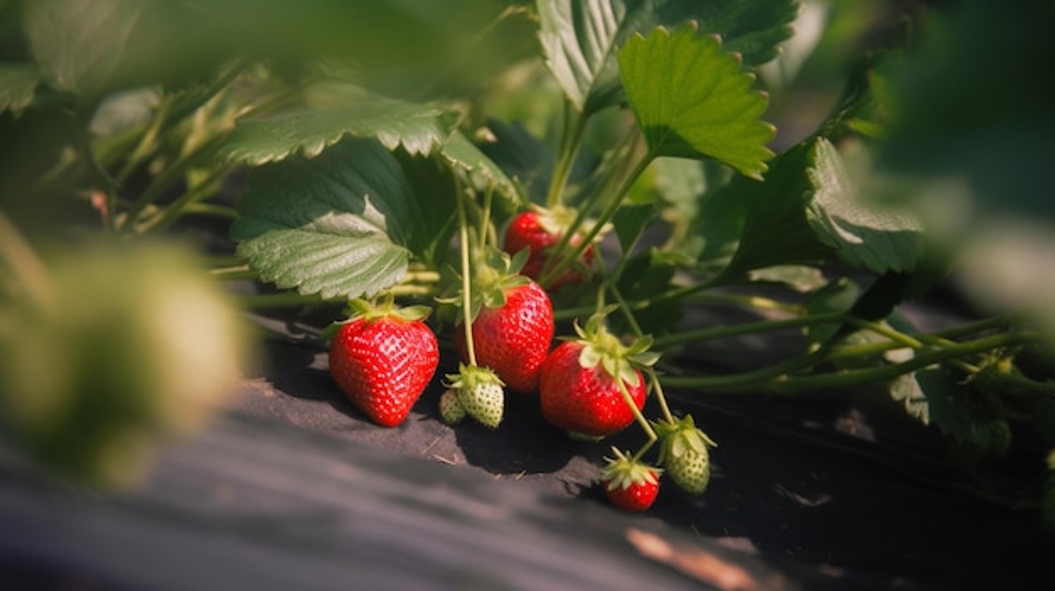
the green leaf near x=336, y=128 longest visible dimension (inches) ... 2.7
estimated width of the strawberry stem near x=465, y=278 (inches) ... 0.1
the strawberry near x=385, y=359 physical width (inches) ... 1.3
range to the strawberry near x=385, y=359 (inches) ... 19.0
